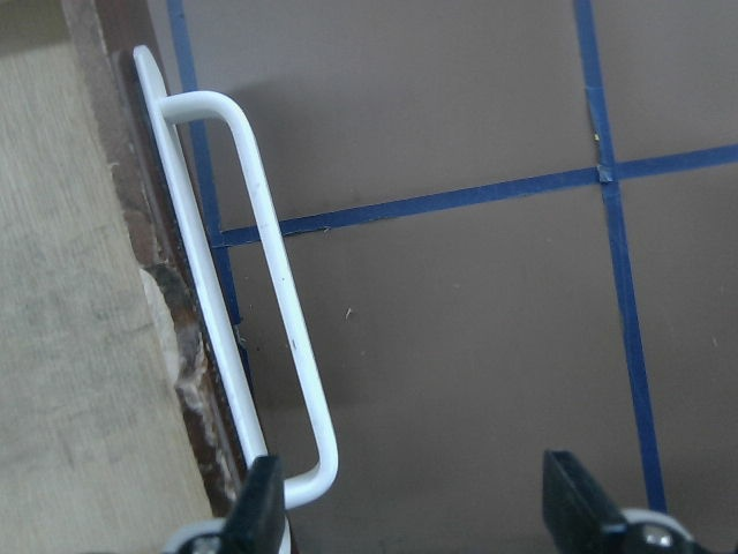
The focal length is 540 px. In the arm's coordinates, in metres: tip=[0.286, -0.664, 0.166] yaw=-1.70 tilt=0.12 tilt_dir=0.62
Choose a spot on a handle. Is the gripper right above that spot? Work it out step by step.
Handle: at (301, 487)
Spot straight below the gripper: (416, 368)
Error right in the image ≈ -0.044 m
Error up in the image ≈ -0.024 m
Image right, in the arm's axes = (cos(yaw), sin(yaw)) = (cos(-1.70), sin(-1.70)) = (-0.129, -0.992)
Image up, in the arm's axes = (-sin(yaw), cos(yaw)) = (0.992, -0.129)
Move = error right × image right + error up × image up = -0.044 × (-0.129, -0.992) + (-0.024) × (0.992, -0.129) = (-0.018, 0.047) m
Target = tip + move = (0.286, -0.664) + (-0.018, 0.047) = (0.268, -0.617) m
Distance to move = √((-0.018)² + 0.047²) = 0.050 m
Lined up (within 0.02 m)? 0.050 ≥ 0.02, so no
